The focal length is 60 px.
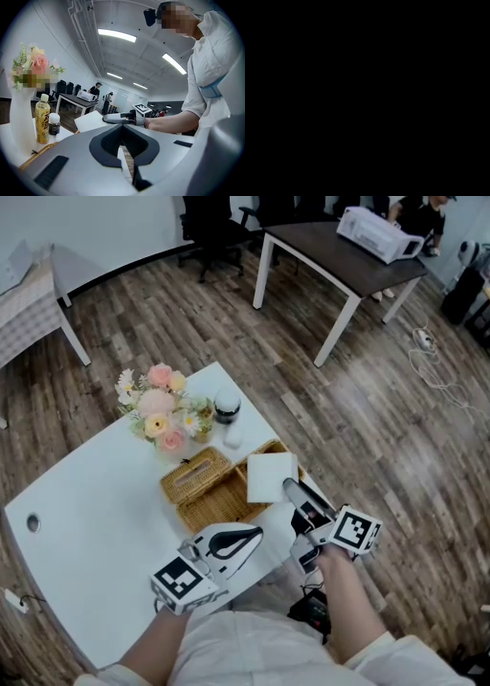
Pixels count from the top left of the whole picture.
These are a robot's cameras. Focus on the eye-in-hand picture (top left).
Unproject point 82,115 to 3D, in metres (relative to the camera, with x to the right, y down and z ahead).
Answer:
(-0.820, 0.369, 1.039)

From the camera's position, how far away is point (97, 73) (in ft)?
13.13

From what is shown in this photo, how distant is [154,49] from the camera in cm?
186.0

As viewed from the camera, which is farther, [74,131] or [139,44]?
[139,44]

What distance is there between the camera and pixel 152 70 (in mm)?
3197

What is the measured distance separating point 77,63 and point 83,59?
0.56m

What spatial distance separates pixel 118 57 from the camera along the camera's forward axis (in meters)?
3.19

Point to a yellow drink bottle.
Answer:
[41, 120]

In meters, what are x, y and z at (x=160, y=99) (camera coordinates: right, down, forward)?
(2.892, 0.181, 3.882)

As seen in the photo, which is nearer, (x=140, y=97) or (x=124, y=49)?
(x=124, y=49)

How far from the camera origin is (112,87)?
15.814ft

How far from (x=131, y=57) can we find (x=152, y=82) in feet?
9.03

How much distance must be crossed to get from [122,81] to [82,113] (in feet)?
14.47

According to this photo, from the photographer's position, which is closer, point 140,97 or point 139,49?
point 139,49

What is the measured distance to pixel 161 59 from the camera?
2.25 meters

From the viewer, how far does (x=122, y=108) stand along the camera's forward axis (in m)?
4.82

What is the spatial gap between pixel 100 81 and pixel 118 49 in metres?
2.94

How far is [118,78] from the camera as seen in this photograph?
4972 mm
